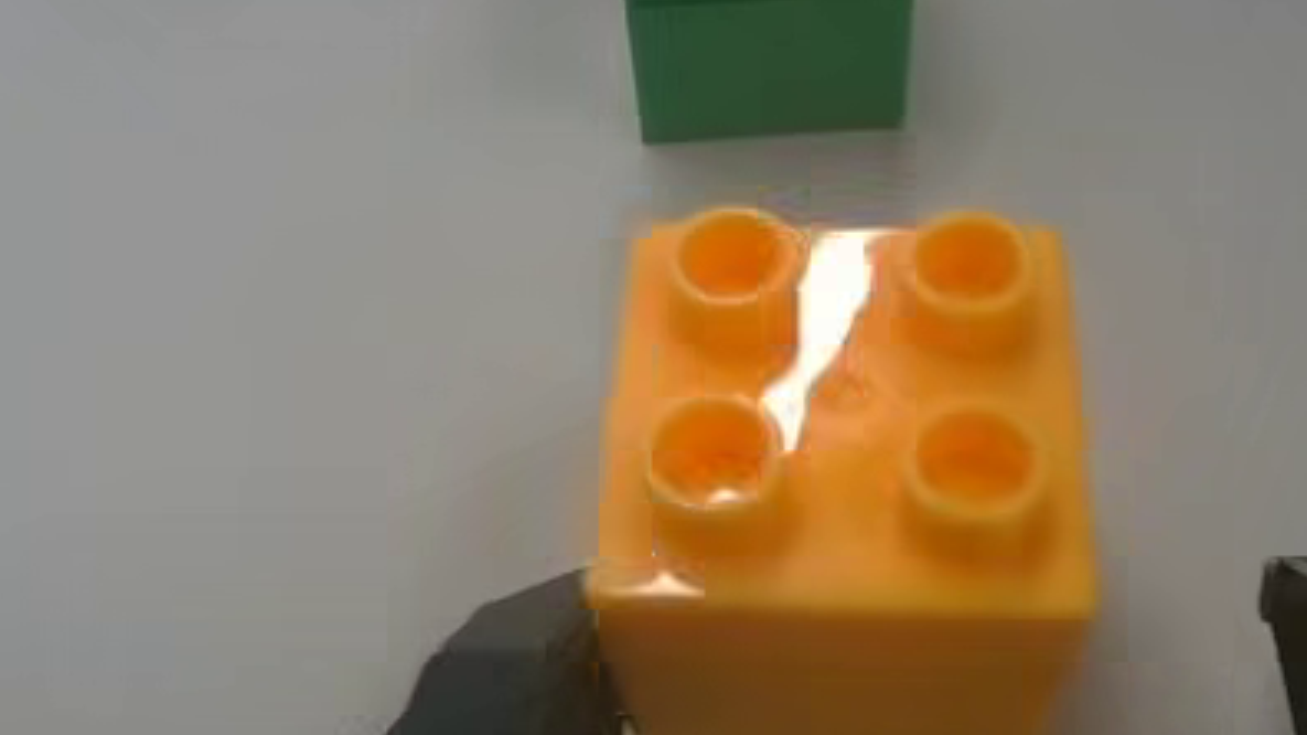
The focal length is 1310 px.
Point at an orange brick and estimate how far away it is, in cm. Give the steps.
Pixel: (845, 577)
Edge pixels: (599, 506), (1085, 518)
Span in pixels = sqrt((1085 - 599)**2 + (518 - 506)**2) = 486 px
True span ~ 3.1 cm
Depth = focal length * true span / span in pixels = 1310 * 3.1 / 486 = 8.4 cm
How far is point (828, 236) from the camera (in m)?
0.09
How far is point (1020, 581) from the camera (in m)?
0.08
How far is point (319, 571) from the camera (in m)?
0.12
